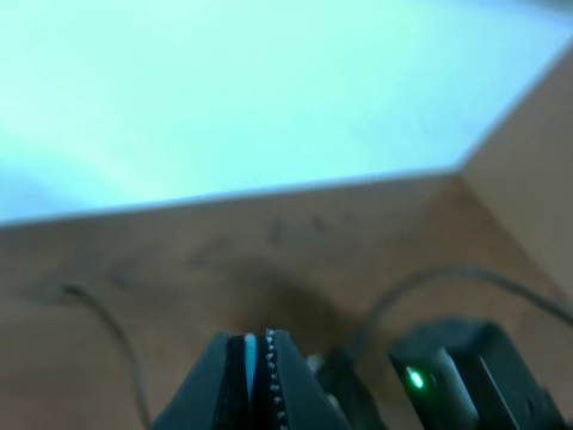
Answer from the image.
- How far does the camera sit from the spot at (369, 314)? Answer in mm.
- 595 millimetres.
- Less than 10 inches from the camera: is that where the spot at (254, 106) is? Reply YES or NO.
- NO.
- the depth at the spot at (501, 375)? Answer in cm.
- 22.9 centimetres.
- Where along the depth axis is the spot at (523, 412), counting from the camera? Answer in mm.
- 226 millimetres.
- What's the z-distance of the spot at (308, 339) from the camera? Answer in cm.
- 52.7 centimetres.
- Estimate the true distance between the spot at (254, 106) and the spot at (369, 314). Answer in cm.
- 34.6 centimetres.
